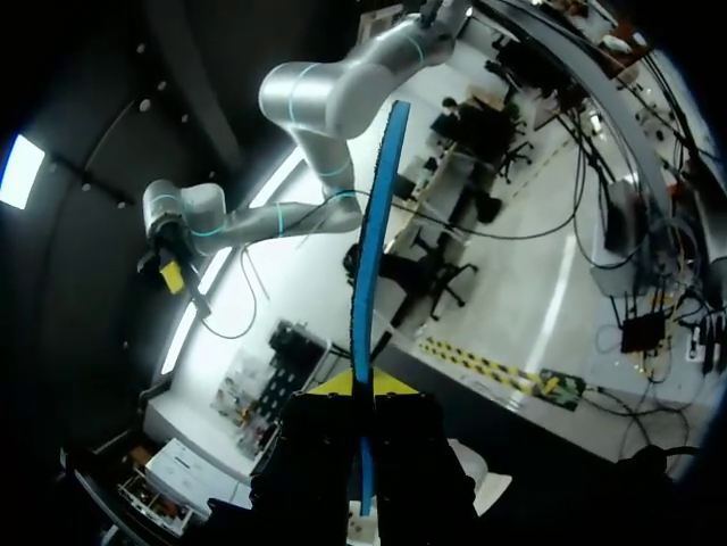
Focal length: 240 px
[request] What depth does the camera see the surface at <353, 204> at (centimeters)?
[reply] 65.7
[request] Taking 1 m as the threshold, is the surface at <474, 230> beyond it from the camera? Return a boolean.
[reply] true
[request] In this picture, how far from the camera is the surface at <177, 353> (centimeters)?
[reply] 243.3
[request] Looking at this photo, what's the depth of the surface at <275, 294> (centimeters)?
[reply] 298.7
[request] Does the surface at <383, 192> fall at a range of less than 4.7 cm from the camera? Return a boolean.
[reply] false
